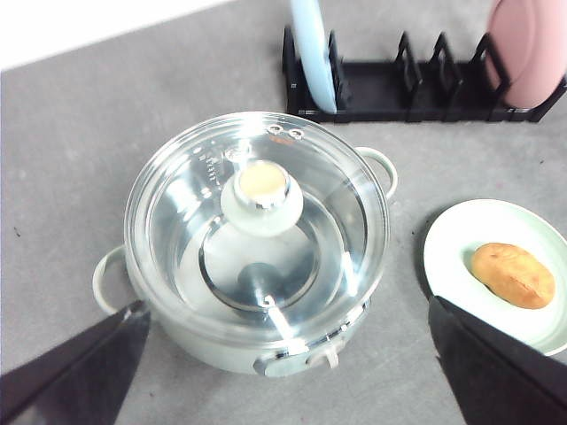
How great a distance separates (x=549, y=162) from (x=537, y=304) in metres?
0.264

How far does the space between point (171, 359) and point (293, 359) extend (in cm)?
16.6

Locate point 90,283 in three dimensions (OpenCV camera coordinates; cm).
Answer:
(-23.9, 8.4, 47.3)

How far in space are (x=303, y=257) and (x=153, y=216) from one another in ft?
0.578

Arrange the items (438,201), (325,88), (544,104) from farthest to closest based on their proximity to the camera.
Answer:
(544,104), (438,201), (325,88)

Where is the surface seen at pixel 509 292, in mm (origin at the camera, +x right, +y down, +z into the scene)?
(249, 94, 470)

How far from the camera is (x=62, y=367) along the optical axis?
76mm

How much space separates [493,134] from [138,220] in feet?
1.777

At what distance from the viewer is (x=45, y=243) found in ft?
1.618

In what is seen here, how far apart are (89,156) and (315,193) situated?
0.323 metres

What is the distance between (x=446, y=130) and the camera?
63.1 cm

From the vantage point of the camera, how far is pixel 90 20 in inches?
25.53

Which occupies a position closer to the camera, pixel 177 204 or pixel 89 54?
pixel 177 204

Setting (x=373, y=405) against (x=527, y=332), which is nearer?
(x=373, y=405)

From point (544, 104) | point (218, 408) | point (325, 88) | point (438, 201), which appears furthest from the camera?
point (544, 104)

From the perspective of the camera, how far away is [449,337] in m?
0.102

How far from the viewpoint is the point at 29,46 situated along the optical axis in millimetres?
625

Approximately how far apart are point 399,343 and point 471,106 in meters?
0.402

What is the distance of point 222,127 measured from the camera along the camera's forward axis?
42.1cm

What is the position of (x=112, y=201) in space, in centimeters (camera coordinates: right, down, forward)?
(-23.8, -1.4, 52.8)

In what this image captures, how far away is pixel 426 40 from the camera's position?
735 mm

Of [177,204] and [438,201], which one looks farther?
[438,201]

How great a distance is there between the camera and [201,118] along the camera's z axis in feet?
1.989
